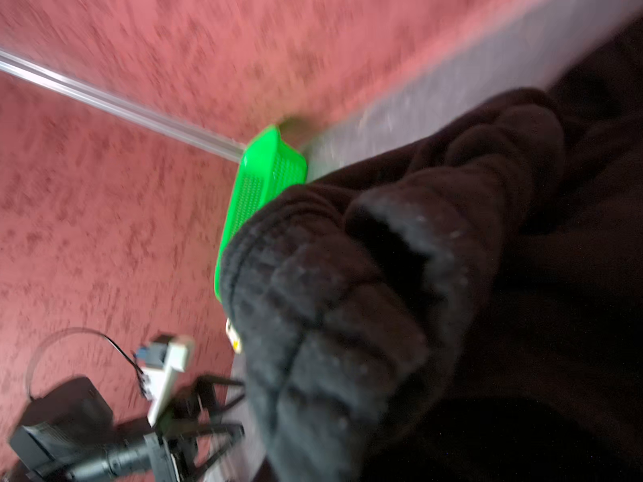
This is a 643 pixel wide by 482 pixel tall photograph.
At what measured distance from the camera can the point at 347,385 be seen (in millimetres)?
63

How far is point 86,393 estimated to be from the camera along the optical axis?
1.010 ft

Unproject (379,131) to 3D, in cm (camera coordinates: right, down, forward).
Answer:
(9.1, -16.1, 42.2)

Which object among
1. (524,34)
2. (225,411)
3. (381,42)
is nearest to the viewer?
(524,34)

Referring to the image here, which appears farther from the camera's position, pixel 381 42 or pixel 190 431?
pixel 381 42

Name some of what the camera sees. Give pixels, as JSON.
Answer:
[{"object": "black shorts", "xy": [399, 300]}]

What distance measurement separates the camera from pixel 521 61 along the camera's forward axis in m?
0.26

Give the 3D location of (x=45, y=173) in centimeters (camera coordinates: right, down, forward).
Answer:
(-61.9, -14.2, 59.8)

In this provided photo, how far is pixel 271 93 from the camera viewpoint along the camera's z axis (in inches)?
20.67

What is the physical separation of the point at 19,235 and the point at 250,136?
54.4 centimetres

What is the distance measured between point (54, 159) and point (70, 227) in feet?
0.48

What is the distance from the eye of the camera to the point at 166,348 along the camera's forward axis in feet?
1.10

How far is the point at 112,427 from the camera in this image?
32.6 cm

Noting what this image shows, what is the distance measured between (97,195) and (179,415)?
56.1 centimetres

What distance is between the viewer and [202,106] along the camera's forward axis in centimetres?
61.9

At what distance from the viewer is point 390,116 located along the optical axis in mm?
408

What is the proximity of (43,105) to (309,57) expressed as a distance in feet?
2.07

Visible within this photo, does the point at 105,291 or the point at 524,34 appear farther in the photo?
the point at 105,291
